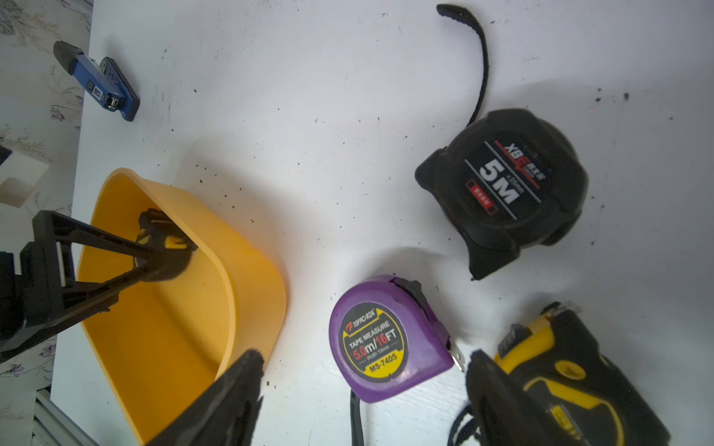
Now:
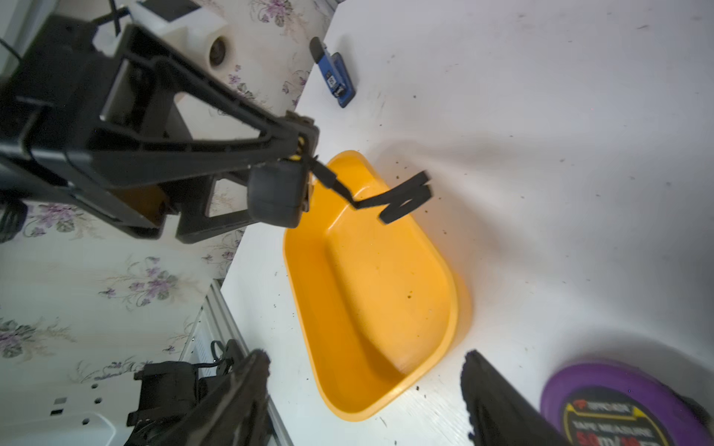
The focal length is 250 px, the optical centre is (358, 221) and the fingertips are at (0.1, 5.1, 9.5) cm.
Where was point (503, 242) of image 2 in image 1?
[294, 211]
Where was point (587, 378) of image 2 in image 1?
[349, 303]
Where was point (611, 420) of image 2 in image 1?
[368, 328]
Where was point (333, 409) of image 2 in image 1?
out of view
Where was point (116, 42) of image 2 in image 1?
out of view
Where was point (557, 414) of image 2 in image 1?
[339, 344]
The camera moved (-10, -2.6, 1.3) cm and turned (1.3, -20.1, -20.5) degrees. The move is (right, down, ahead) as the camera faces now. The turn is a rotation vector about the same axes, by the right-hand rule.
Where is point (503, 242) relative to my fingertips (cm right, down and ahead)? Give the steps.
Same point in image 1: (294, 211)
Lens distortion: small
Without the rotation = (294, 211) rotated by (-1.3, 20.1, 20.5) degrees = (388, 211)
Parallax in x = 388 - 503 = -115 px
Pixels from centre = 388 - 358 = 30 px
Depth = (focal length * move right - pixels from centre * move ahead) / parallax = (250 * (-10) - 30 * 1.3) / (-115) = (-2500 - 39) / (-115) = -2539 / (-115) = 22.1 cm
Right of the camera: about 12.8 cm
Down from the camera: about 1.7 cm
Offset = (right, down, depth) - fingertips = (12.8, 1.7, 22.1) - (0.1, 5.1, 9.5) = (12.7, -3.4, 12.6) cm
Is that point where the fingertips would close? no
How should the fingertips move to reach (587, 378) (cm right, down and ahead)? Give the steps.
Same point in image 1: (349, 303)
Lens distortion: small
Without the rotation = (349, 303) rotated by (-1.3, 20.1, 20.5) degrees = (406, 319)
Parallax in x = 406 - 587 = -181 px
Pixels from centre = 406 - 358 = 48 px
Depth = (focal length * move right - pixels from centre * move ahead) / parallax = (250 * (-10) - 48 * 1.3) / (-181) = (-2500 - 62.4) / (-181) = -2562.4 / (-181) = 14.2 cm
Right of the camera: about 13.1 cm
Down from the camera: about 8.4 cm
Offset = (right, down, depth) - fingertips = (13.1, 8.4, 14.2) - (0.1, 5.1, 9.5) = (13.0, 3.3, 4.7) cm
Is that point where the fingertips would close? no
